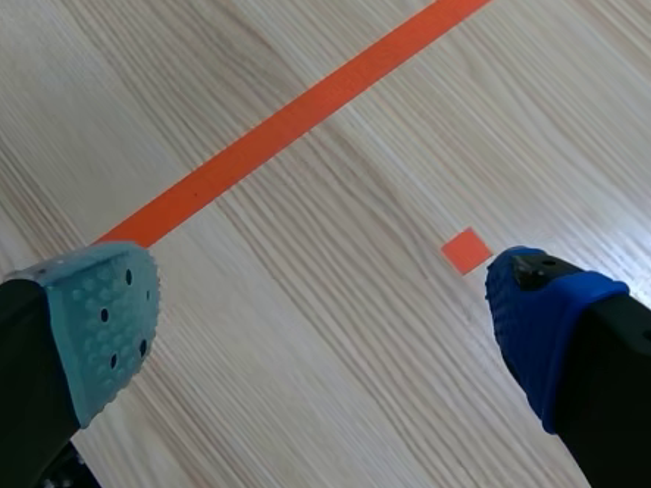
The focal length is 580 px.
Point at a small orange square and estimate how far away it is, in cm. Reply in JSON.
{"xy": [466, 252], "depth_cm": 30.3}
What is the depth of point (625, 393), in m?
0.088
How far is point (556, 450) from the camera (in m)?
0.277
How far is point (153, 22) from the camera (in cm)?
33.6
